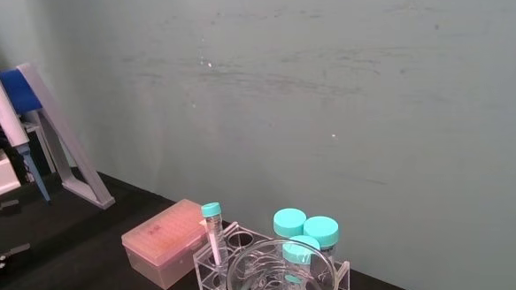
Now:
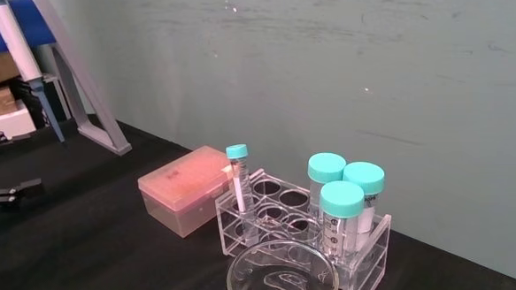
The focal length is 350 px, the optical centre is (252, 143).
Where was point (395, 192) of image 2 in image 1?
[367, 229]
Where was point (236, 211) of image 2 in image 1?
[212, 265]
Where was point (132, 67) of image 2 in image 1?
[114, 117]
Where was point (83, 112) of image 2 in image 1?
[67, 166]
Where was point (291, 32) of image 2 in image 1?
[262, 85]
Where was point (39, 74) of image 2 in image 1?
[25, 139]
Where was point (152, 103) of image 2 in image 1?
[135, 150]
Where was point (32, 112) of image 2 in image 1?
[13, 162]
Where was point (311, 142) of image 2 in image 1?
[288, 185]
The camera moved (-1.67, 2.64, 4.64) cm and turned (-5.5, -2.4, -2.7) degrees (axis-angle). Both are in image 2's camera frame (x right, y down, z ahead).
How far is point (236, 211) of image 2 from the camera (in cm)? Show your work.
In image 1: (212, 265)
Lens distortion: small
Without the rotation = (212, 265) rotated by (5.5, 2.4, 2.7) degrees = (223, 226)
Disparity in y = 226 - 211 = 15 px
Pixels from centre = 226 - 143 = 83 px
Depth = (focal length × move down - pixels from centre × move ahead) / disparity = (350 × 2.64 - 83 × 4.64) / 15 = (924 - 385.12) / 15 = 538.88 / 15 = 35.9 cm
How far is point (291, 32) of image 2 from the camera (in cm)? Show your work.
In image 1: (262, 85)
Lens distortion: small
Without the rotation = (262, 85) rotated by (5.5, 2.4, 2.7) degrees = (281, 51)
Disparity in y = 51 - 32 = 19 px
Pixels from centre = 51 - 143 = -92 px
Depth = (focal length × move down - pixels from centre × move ahead) / disparity = (350 × 2.64 - (-92) × 4.64) / 19 = (924 - (-426.88)) / 19 = 1350.88 / 19 = 71.1 cm
